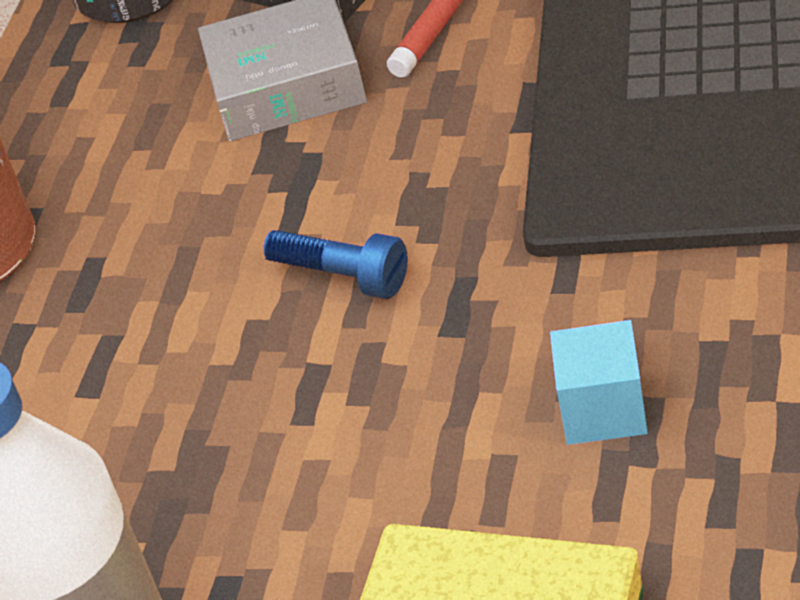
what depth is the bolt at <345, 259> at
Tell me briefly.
Close to 975 millimeters.
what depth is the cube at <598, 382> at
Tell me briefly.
Close to 869 millimeters.
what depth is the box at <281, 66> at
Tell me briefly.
Close to 1080 millimeters.
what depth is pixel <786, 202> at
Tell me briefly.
Close to 962 millimeters.
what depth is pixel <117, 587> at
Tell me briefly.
Close to 748 millimeters.
